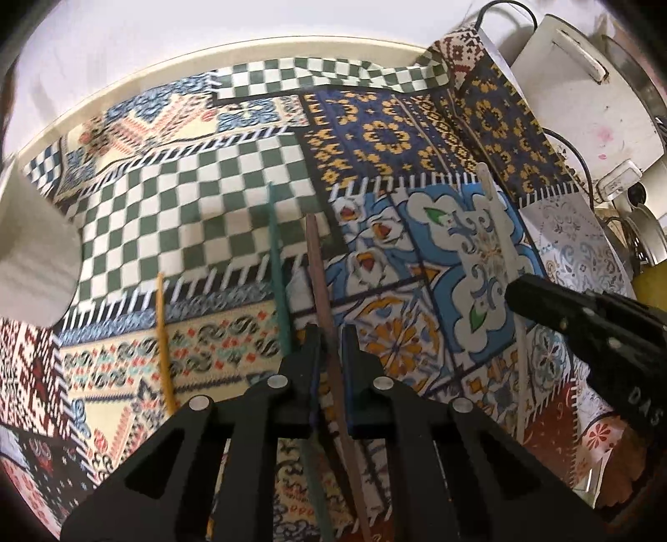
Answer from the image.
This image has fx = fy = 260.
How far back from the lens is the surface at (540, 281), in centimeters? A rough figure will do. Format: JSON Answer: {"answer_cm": 10}
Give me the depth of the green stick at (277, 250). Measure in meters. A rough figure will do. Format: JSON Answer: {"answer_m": 0.14}
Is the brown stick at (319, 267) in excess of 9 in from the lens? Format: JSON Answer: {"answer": false}
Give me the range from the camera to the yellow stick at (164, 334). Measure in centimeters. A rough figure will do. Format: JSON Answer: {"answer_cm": 11}
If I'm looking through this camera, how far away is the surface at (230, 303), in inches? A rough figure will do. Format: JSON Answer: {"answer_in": 5}
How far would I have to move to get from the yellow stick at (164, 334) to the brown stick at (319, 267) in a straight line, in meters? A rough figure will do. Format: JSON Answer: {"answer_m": 0.09}
